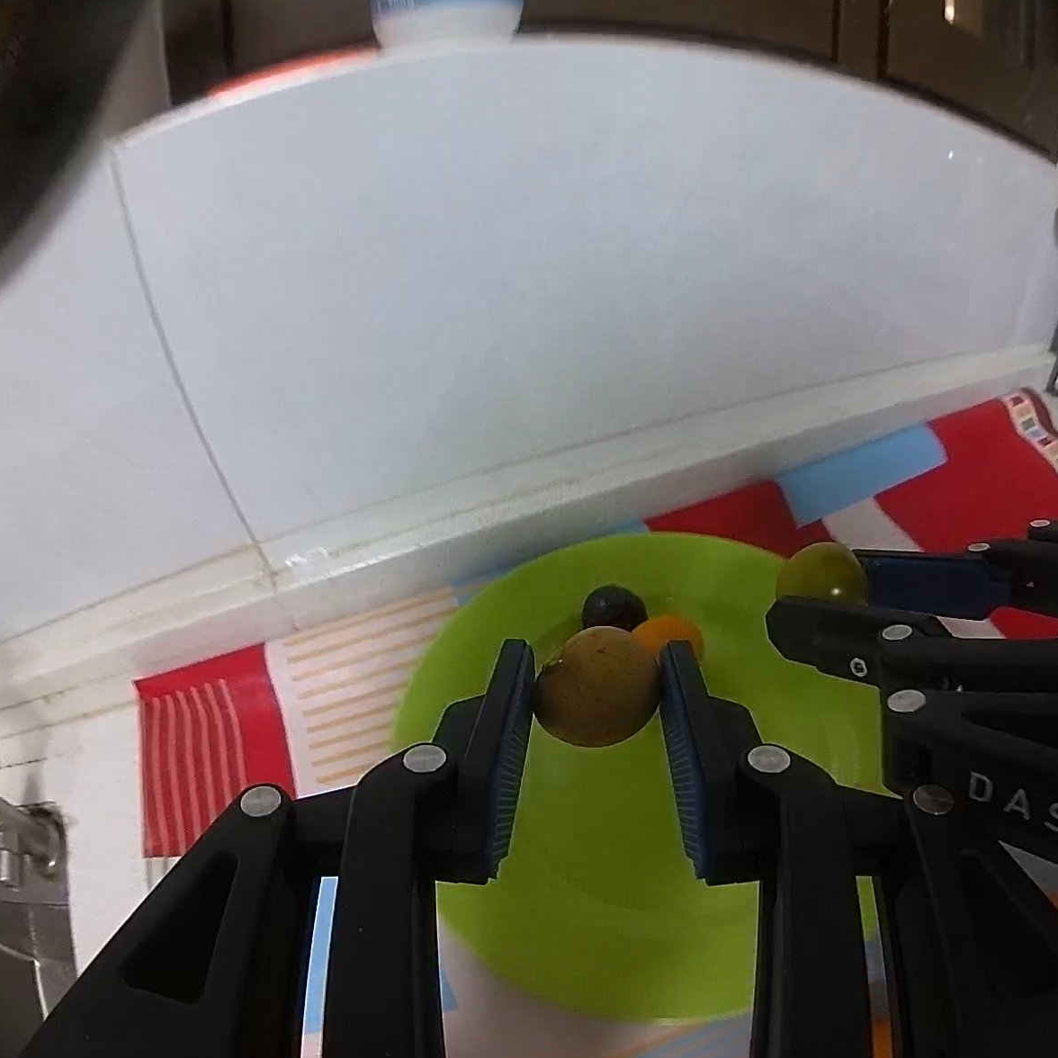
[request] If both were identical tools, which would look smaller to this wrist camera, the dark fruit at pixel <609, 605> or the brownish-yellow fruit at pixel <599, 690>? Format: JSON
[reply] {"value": "the dark fruit"}
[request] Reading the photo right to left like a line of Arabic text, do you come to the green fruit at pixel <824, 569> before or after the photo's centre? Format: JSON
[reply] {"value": "before"}
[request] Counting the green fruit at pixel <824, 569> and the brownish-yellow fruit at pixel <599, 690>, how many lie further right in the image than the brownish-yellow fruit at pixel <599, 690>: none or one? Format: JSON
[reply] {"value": "one"}
